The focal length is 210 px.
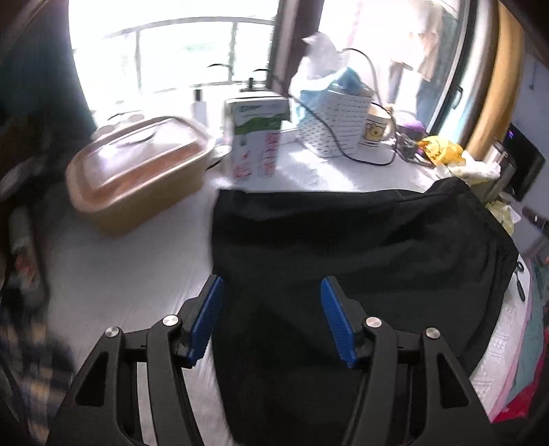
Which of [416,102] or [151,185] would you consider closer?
[151,185]

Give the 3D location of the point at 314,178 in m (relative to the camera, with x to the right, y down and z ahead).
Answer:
(0.059, -0.070, 0.288)

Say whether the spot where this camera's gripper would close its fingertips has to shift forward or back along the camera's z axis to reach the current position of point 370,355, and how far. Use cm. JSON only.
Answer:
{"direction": "back", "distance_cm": 7.1}

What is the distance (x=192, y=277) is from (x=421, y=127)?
27.22 inches

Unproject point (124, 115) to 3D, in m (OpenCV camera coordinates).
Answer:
(-0.207, -0.157, 0.209)

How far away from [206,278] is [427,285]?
22.8 centimetres

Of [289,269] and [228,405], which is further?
[289,269]

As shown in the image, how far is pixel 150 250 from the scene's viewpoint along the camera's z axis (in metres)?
0.180

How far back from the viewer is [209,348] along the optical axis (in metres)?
0.137

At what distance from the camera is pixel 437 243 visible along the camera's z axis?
206 mm

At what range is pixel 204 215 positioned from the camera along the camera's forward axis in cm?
21.9

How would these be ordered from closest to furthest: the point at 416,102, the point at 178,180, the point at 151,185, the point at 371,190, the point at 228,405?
the point at 228,405, the point at 151,185, the point at 178,180, the point at 371,190, the point at 416,102

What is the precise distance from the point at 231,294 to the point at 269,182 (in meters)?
0.158

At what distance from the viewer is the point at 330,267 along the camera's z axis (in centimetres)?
18.6

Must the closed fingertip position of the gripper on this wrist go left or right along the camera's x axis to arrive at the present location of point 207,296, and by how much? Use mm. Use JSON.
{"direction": "left", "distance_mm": 30}

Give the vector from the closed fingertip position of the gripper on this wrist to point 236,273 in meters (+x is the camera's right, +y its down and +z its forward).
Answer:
(-0.030, 0.004, 0.043)

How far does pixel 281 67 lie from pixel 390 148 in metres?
0.293

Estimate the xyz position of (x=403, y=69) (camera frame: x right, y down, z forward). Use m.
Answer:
(1.110, -1.349, 1.143)

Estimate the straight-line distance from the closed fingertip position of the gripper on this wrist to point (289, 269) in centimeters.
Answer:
5.2

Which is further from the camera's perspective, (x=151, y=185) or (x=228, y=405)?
(x=151, y=185)

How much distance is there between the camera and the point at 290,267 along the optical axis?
182 mm

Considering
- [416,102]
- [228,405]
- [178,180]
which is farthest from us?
[416,102]

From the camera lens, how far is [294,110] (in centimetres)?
32.2

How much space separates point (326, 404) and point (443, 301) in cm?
17.0

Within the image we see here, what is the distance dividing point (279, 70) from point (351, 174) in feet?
0.808

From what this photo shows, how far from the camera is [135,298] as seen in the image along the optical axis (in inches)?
5.81

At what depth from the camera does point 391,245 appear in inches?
8.16
